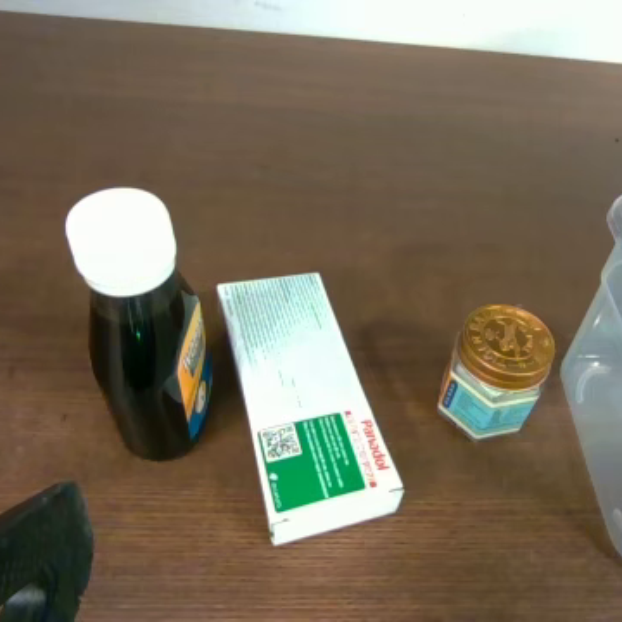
Distance of the small gold-lidded jar from the gripper fingertips?
(A) 0.03 metres
(B) 0.09 metres
(C) 0.05 metres
(D) 0.15 metres
-> (D) 0.15 metres
The box at pixel 332,484, left of the hand or right of it?
(A) left
(B) right
-> (A) left
From where this photo was taken, how far away is the box at pixel 332,484?
(A) 0.21 metres
(B) 0.38 metres
(C) 0.06 metres
(D) 0.11 metres
-> (A) 0.21 metres
On the wrist camera, does the arm need to shift up or down to be pointed dead at the white cap?
(A) down
(B) up
-> (B) up
In the approach direction, what's the distance between the fingertips and the white cap?
(A) 0.17 metres
(B) 0.09 metres
(C) 0.29 metres
(D) 0.52 metres
-> (B) 0.09 metres
How far left/right must the TCP travel to sit in line with the white cap?
(A) left by 0.08 metres
(B) right by 0.08 metres
-> (A) left by 0.08 metres
